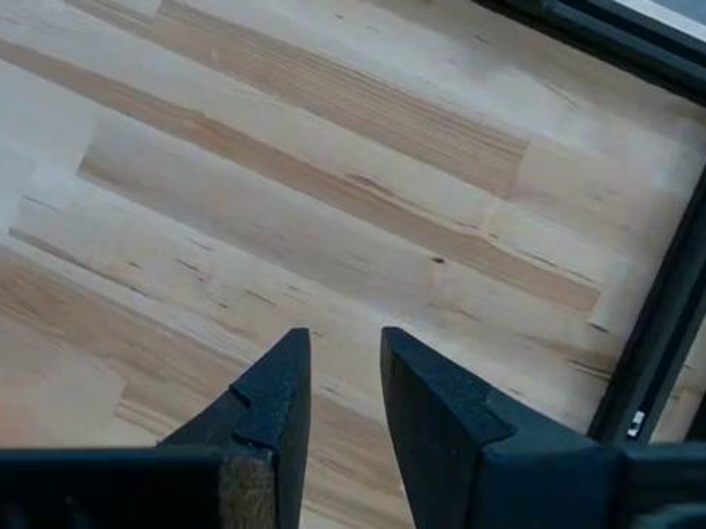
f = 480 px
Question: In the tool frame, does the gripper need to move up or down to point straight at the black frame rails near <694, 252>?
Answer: down

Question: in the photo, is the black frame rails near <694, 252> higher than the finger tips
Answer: yes

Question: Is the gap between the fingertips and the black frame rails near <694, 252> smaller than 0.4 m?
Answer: yes

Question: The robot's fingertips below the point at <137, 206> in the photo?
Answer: yes

